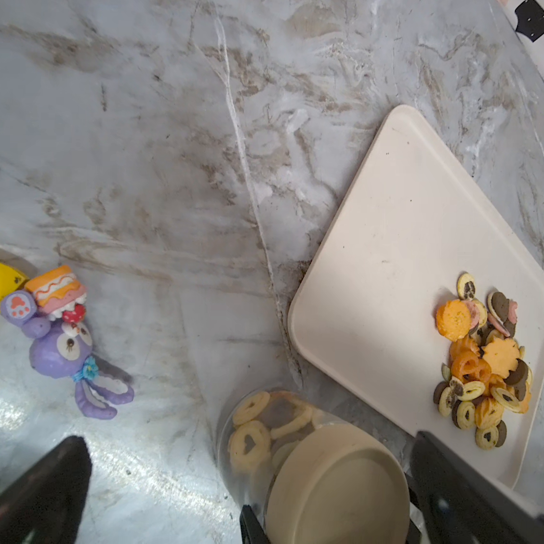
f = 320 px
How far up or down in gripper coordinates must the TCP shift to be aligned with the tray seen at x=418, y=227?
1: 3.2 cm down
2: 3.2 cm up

1

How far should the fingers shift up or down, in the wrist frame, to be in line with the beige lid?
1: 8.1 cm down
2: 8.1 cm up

1

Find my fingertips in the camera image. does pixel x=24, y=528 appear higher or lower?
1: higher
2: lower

2

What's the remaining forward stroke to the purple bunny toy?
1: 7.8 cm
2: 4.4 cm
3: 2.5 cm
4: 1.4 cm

1

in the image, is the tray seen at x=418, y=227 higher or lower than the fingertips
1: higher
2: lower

1

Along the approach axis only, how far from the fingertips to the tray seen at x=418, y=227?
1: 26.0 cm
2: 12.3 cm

1

